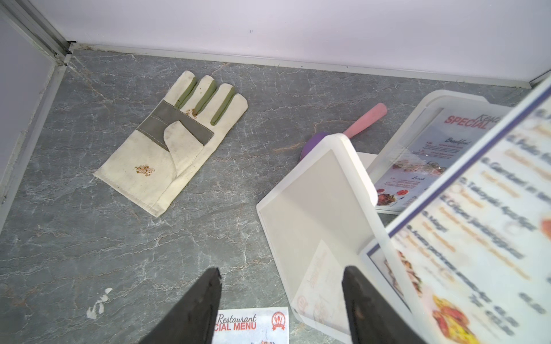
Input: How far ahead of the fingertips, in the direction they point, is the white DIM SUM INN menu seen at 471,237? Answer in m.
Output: Approx. 0.021 meters.
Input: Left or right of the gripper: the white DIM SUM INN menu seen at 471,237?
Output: Should be right.
